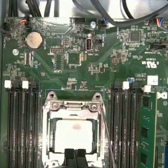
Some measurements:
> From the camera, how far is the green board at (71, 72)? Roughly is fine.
Approximately 24 cm
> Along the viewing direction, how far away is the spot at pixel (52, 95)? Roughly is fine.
Approximately 24 cm
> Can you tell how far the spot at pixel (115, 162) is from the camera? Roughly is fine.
Approximately 24 cm
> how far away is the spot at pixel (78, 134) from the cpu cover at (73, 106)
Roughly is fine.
Approximately 3 cm
